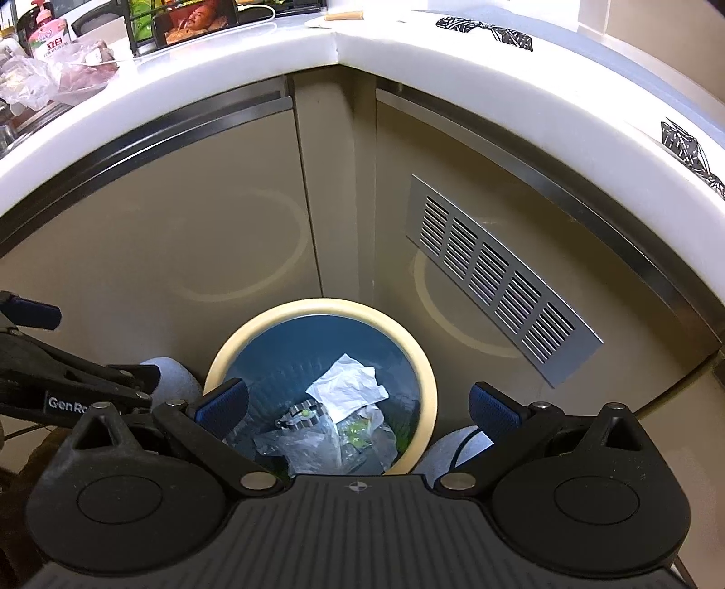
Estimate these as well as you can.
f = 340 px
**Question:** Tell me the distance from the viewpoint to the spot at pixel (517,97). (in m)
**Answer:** Approx. 0.155 meters.

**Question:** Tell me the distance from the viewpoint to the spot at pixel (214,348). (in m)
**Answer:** Approx. 0.486 meters.

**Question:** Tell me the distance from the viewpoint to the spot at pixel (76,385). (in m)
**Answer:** Approx. 0.098 meters.

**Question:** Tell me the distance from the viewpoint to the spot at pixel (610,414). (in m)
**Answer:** Approx. 0.073 meters.

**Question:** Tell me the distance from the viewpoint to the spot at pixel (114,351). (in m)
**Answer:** Approx. 0.368 meters.

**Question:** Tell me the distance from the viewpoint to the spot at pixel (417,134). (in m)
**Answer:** Approx. 0.282 meters.

